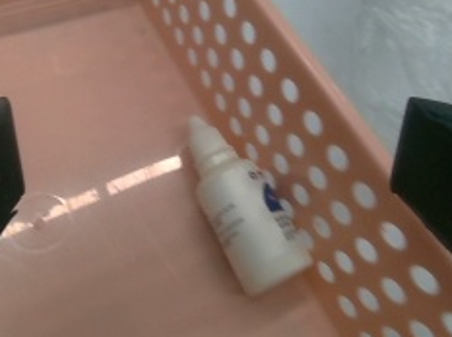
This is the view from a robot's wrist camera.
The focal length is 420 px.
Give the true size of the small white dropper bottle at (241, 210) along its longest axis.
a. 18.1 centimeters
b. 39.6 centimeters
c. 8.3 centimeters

c

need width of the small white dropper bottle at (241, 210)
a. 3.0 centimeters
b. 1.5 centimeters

a

